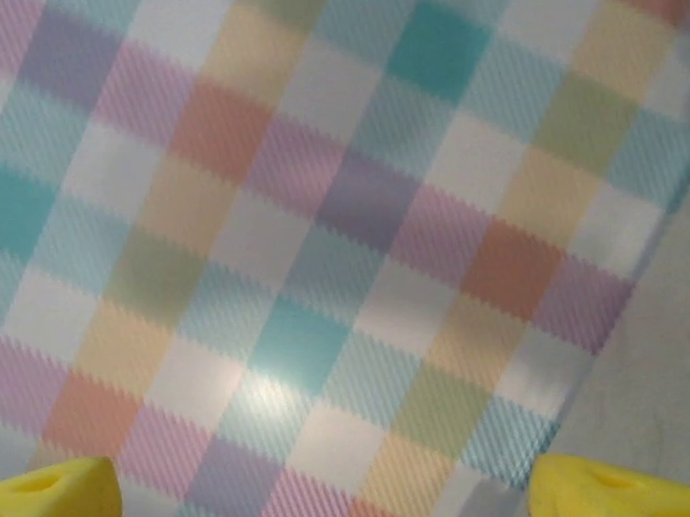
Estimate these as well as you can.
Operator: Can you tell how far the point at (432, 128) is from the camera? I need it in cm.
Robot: 58.6 cm
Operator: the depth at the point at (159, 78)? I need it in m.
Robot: 0.568 m
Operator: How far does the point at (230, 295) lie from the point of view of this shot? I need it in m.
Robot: 0.580 m
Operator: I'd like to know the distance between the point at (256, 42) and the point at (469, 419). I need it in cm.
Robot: 47.4 cm
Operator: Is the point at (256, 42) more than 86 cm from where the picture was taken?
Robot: No
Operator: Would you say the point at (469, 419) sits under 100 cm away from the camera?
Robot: Yes
